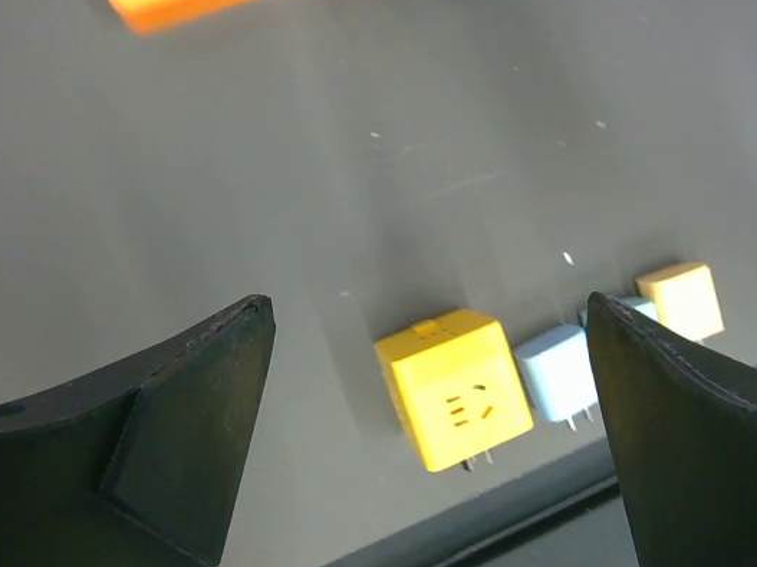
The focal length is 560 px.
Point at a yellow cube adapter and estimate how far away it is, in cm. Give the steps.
Position in the image: (450, 372)
Opposite edges: (429, 320), (482, 451)
Size in pixels = √((482 - 429)² + (451 - 320)²) = 141 px
Physical size ≈ 7.4 cm
Depth = focal length × physical size / size in pixels = 560 × 7.4 / 141 = 29.4 cm
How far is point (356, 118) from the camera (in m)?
0.33
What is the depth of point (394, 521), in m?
0.33
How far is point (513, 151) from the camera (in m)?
0.35
